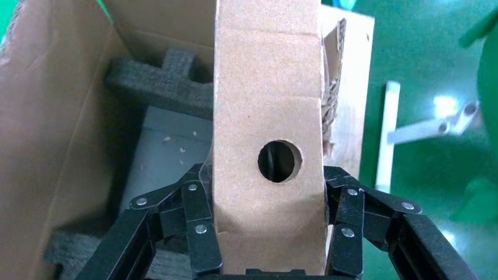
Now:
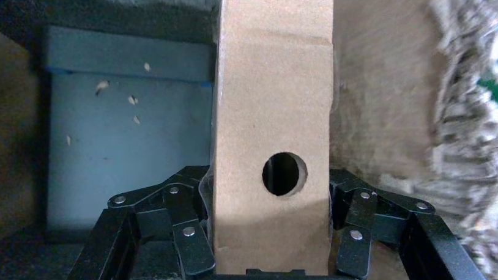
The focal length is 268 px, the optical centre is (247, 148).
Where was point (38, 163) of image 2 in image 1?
[122, 178]
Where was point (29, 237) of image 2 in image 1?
[107, 221]
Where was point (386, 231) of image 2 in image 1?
on the gripper
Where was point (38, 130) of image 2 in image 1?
[126, 159]
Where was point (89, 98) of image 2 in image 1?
[158, 145]
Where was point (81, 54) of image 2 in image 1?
[160, 121]
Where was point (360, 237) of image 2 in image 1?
on the gripper
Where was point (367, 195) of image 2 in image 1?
on the gripper
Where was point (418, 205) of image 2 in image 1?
on the gripper
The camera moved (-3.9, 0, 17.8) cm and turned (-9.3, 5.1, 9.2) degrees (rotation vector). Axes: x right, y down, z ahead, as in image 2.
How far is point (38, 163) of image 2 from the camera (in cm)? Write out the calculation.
Same point in image 1: (122, 178)
Lens distortion: small
With the camera's turn undone = (122, 178) rotated by (9.3, -5.1, -9.2) degrees = (97, 157)
Shift in x = 97 - 38 = 59 px
Pixels from centre = 97 - 247 = -150 px
Depth = (focal length × move right - pixels from centre × move ahead) / shift = (268 × (-3.9) - (-150) × 17.8) / 59 = (-1045.2 - (-2670)) / 59 = 1624.8 / 59 = 27.5 cm
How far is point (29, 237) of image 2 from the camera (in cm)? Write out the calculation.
Same point in image 1: (107, 221)
Lens distortion: small
With the camera's turn undone = (107, 221) rotated by (9.3, -5.1, -9.2) degrees = (92, 202)
Shift in x = 92 - 29 = 63 px
Pixels from centre = 92 - 247 = -155 px
Depth = (focal length × move right - pixels from centre × move ahead) / shift = (268 × (-3.9) - (-155) × 17.8) / 63 = (-1045.2 - (-2759)) / 63 = 1713.8 / 63 = 27.2 cm
